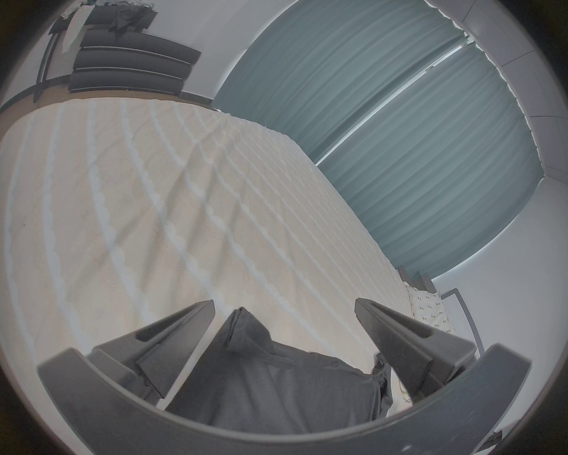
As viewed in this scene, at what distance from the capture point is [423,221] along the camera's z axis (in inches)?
45.15

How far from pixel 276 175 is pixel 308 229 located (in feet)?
0.695

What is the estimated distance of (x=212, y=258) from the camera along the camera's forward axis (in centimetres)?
19.6

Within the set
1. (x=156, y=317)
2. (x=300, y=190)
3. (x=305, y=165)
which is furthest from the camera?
(x=305, y=165)

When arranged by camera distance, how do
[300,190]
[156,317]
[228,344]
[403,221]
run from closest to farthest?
[156,317], [228,344], [300,190], [403,221]

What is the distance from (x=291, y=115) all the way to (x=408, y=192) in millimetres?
1326

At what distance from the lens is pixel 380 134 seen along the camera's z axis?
1.057 m

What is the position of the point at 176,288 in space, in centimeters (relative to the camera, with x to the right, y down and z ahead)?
(-12.0, 6.8, 14.4)

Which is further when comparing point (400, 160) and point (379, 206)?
point (379, 206)

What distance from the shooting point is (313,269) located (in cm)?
34.1

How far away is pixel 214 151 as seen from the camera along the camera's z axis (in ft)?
1.089

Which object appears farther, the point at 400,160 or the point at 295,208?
the point at 400,160

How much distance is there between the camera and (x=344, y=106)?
108.0 centimetres

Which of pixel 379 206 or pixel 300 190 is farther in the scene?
pixel 379 206

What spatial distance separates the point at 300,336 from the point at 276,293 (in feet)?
0.270

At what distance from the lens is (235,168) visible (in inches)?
13.90

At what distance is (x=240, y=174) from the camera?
0.351m

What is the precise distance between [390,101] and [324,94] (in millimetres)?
587

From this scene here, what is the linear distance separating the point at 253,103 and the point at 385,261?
1.990m

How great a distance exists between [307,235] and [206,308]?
1.122ft

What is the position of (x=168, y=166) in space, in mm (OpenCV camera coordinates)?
(-199, -106, 217)

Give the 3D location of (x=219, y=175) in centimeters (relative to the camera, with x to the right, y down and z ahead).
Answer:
(-13.4, -10.9, 29.9)

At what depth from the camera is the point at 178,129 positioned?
0.279 meters
